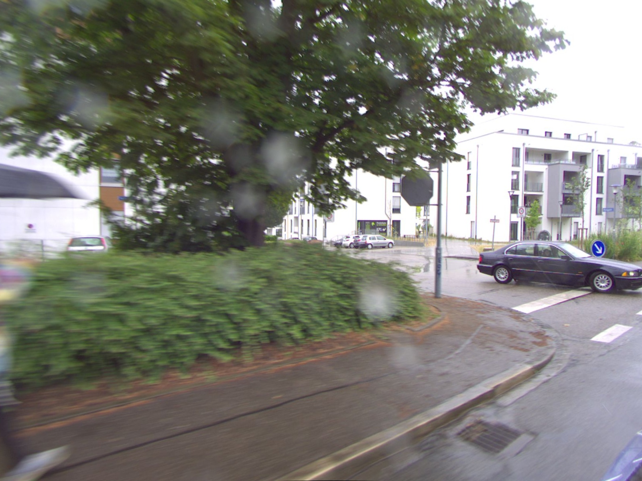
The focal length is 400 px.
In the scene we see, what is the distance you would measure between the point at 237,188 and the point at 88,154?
326 centimetres

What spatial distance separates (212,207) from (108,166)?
381 centimetres

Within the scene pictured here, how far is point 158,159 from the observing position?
9332mm

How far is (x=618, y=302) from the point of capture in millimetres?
9009

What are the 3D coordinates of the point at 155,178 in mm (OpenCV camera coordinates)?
(-2913, -1048, 7079)

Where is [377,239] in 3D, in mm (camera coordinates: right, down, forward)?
(5883, -45, 41165)

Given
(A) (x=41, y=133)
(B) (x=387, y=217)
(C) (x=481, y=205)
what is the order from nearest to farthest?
1. (A) (x=41, y=133)
2. (C) (x=481, y=205)
3. (B) (x=387, y=217)

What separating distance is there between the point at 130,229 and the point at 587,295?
36.0 ft

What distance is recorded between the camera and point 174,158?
9255mm

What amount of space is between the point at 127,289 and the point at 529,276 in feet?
39.9

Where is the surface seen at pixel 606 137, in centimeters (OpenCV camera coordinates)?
(4184, -1453, 5724)

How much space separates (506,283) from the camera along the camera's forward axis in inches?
496

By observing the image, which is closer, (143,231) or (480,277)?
(143,231)

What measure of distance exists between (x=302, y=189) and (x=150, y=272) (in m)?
8.37

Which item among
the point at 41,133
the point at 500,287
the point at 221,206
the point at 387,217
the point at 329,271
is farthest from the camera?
the point at 387,217

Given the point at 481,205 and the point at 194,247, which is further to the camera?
the point at 481,205

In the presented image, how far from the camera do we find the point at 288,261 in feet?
17.9

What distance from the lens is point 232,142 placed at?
7.77 meters

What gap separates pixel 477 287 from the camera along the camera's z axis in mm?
11767

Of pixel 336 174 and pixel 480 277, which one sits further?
pixel 480 277

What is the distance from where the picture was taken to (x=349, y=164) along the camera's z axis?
7879 mm

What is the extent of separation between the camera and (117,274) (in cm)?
378

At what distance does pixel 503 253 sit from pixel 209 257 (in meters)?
9.60
